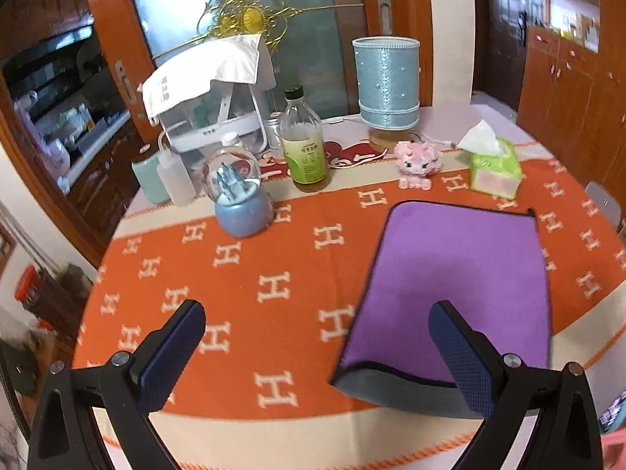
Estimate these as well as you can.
Question: If the picture were gradually cropped from its right side, which of the bottle at (305, 141) or the pink toy would survive longer?
Answer: the bottle

Question: Zoomed in at the bottom of this image and scrolling up, which of the blue lamp or the blue snow globe comes into view first?
Answer: the blue snow globe

Question: If this camera image were flipped horizontally once, which side of the blue snow globe would the pink toy be on: right or left?
Answer: left

Question: Of the two upright gridlines in a rule-of-thirds overlay, which one, right or left, is more distant from the purple towel at (463, 276)?
Answer: left

